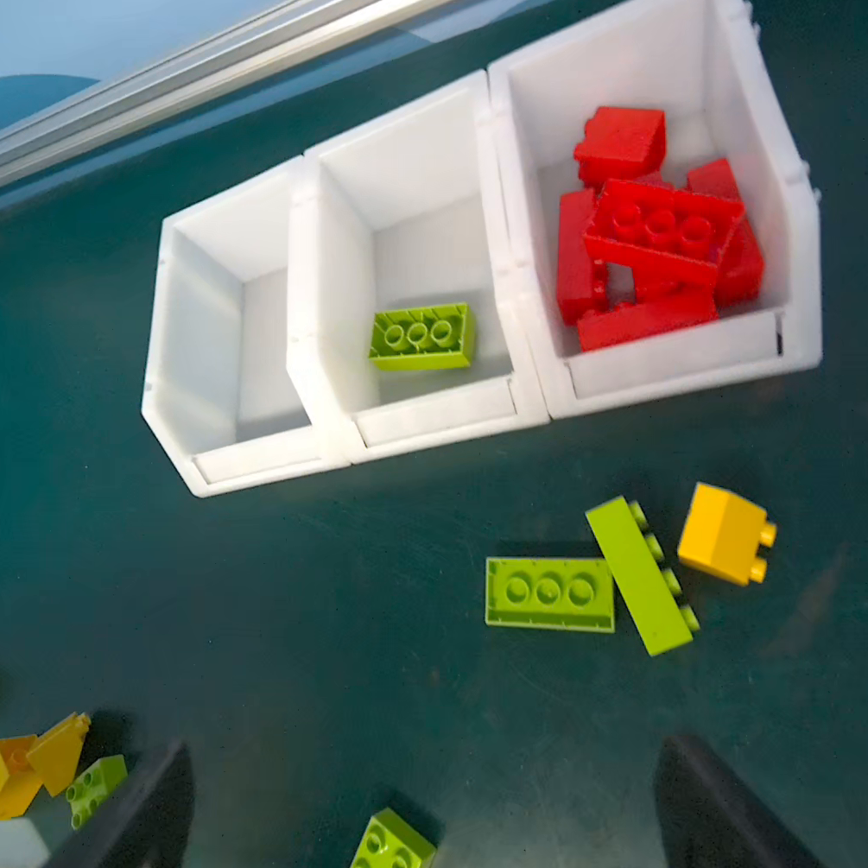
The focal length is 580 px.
If the robot picked up the yellow lego at (729, 527), it would carry it to the green brick at (395, 854) by moving it to the left in the frame.
Along the image's vertical axis, the yellow lego at (729, 527) is displaced from the green brick at (395, 854) in this direction: up.
